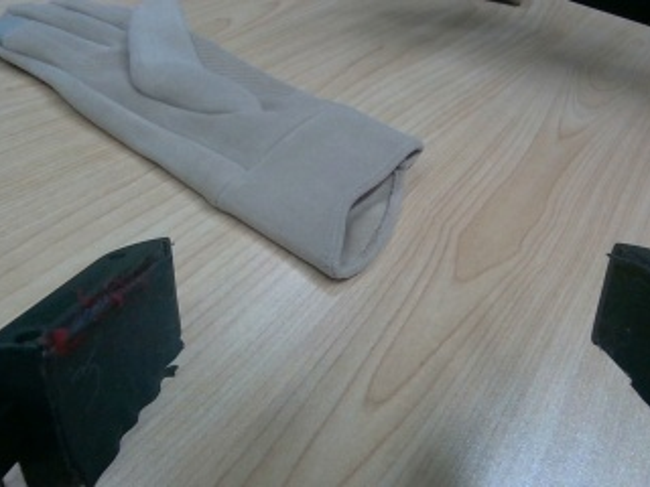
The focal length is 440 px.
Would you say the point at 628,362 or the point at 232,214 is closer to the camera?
the point at 628,362

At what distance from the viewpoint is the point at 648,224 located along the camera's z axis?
0.189 meters

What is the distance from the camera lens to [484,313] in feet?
0.492

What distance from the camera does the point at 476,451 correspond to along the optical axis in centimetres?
11.8

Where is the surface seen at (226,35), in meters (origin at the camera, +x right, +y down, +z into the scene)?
(-0.062, -0.132, 0.282)

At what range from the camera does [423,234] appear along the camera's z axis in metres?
0.175

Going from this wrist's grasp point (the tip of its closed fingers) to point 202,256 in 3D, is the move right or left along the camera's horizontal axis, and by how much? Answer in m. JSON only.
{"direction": "left", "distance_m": 0.058}

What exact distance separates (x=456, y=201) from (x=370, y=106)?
0.267 feet

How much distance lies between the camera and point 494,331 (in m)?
0.145

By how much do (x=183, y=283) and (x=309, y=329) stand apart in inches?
1.80

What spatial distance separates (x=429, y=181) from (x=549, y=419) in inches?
4.29

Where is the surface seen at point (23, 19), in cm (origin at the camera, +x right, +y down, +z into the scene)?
(-15.9, -11.9, 24.0)

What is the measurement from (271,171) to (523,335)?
0.387 feet

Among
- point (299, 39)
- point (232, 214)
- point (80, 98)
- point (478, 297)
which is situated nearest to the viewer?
point (478, 297)

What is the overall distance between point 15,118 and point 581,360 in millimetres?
253

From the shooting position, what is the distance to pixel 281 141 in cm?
20.5

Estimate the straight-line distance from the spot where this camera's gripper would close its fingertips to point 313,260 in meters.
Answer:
0.050

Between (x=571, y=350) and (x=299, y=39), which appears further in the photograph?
(x=299, y=39)

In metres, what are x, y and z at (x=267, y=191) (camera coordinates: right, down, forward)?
(-0.023, -0.021, 0.181)

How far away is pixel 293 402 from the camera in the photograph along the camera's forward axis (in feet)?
0.409

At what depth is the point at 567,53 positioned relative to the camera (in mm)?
308

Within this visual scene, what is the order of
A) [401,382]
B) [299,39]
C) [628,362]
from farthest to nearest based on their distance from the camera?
[299,39] > [401,382] > [628,362]

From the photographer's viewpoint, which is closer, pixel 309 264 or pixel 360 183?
pixel 309 264

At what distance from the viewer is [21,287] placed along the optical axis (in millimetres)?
145

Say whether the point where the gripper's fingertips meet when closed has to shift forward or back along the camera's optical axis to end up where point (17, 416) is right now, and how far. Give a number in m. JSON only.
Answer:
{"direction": "back", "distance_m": 0.056}

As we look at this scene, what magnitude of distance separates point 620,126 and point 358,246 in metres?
0.189

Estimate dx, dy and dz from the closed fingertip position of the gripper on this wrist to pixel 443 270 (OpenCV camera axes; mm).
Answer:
(29, 3, 49)
